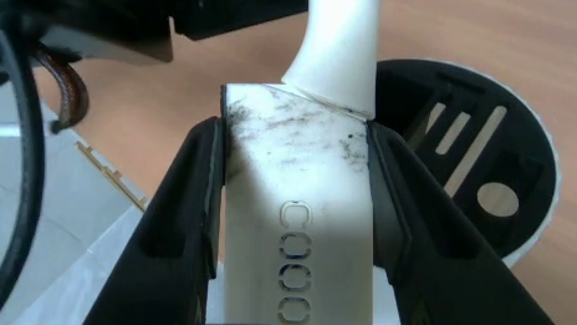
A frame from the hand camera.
What's the camera's distance to pixel (525, 162)?

approximately 8.7 inches

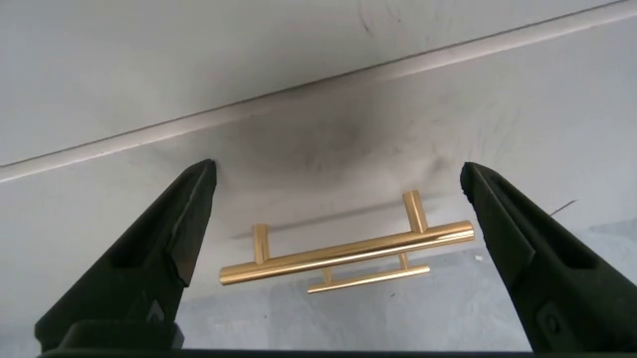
What's the camera's distance to pixel (484, 327)?

approximately 20.7 inches

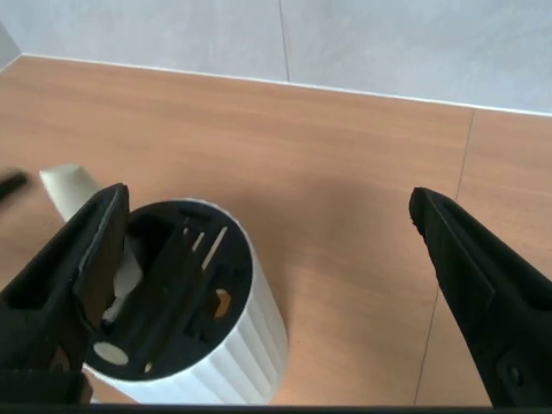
What's the camera's distance to pixel (286, 129)?

approximately 26.4 inches

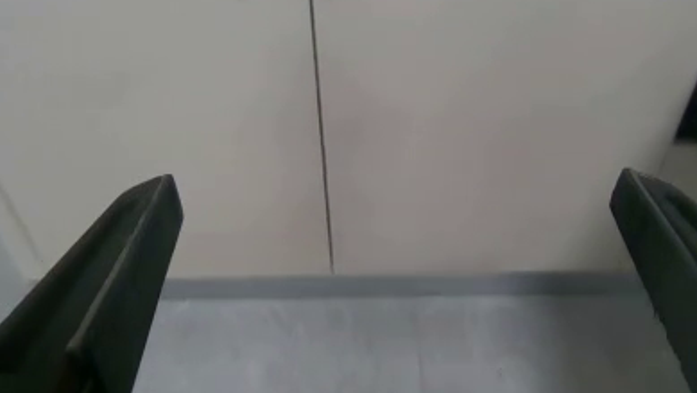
What's the camera's distance to pixel (438, 375)?

approximately 33.4 inches

